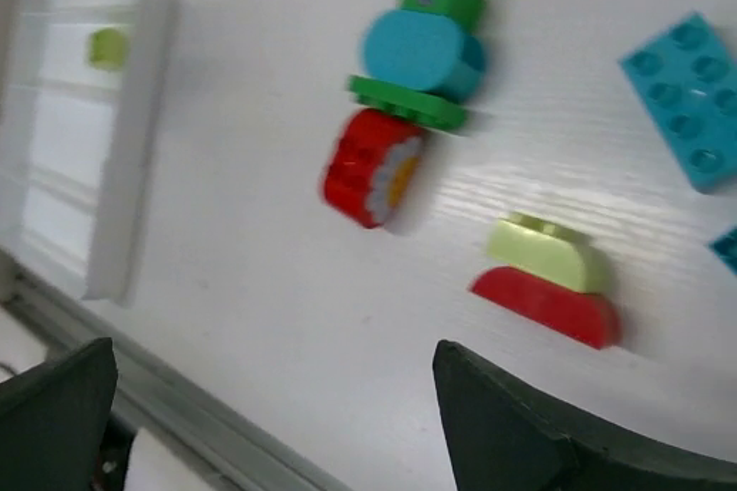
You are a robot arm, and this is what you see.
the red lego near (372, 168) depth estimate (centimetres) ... 30
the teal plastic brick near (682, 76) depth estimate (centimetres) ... 22
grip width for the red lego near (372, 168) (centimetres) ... 5
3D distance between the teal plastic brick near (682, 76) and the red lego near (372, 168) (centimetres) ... 14
